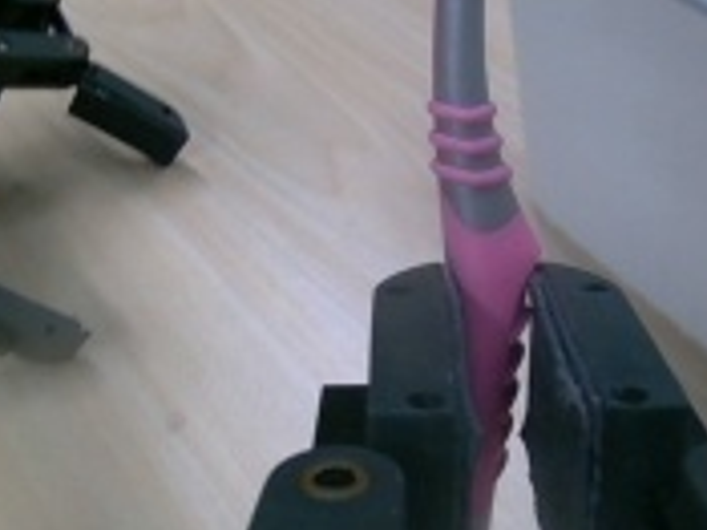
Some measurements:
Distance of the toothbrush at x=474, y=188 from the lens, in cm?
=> 8.9
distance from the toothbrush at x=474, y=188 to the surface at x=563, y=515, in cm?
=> 3.3
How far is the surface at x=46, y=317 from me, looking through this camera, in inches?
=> 10.2
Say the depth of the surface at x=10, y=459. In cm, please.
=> 26.2
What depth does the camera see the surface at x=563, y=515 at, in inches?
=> 3.2
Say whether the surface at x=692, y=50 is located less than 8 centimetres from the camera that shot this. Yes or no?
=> No.
